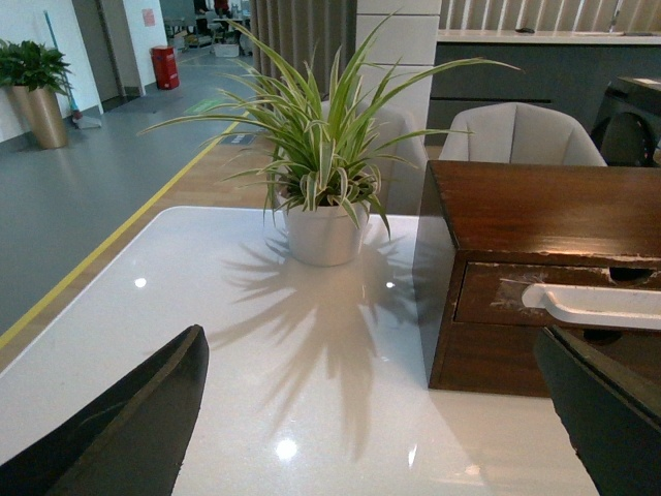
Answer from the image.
Q: Is 200 mm more than the distance from the fingertips to the handle?
A: Nope.
